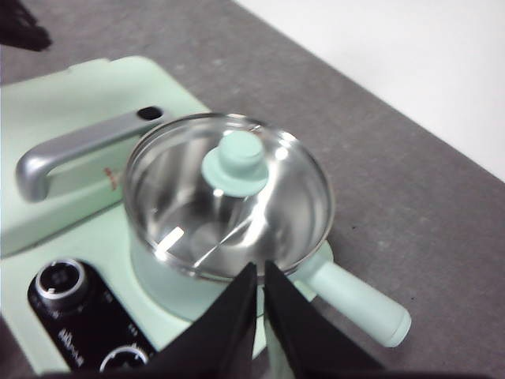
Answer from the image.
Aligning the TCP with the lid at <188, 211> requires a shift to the left.
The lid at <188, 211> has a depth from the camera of 33.5 centimeters.
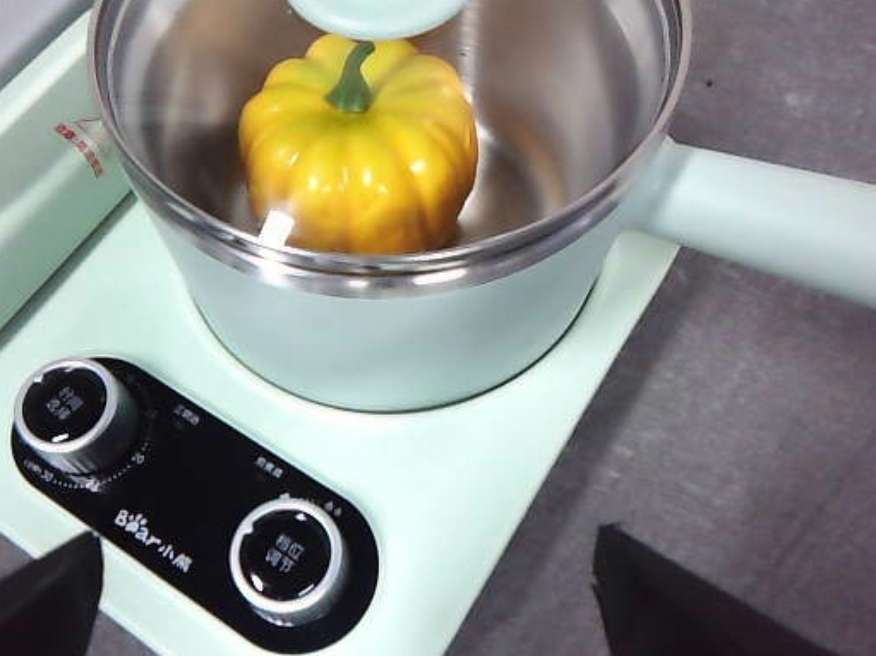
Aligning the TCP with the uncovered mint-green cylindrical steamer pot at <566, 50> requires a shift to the right.
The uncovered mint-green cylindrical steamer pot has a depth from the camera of 24.5 centimeters.
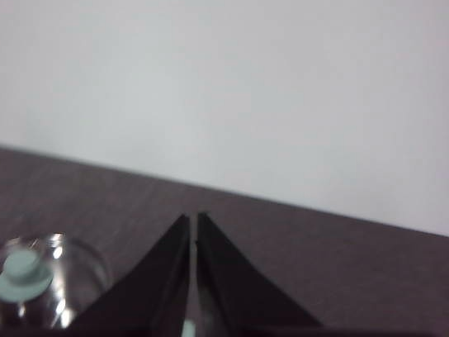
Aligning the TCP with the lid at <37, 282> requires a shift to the left.
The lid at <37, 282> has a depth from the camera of 34.1 centimeters.
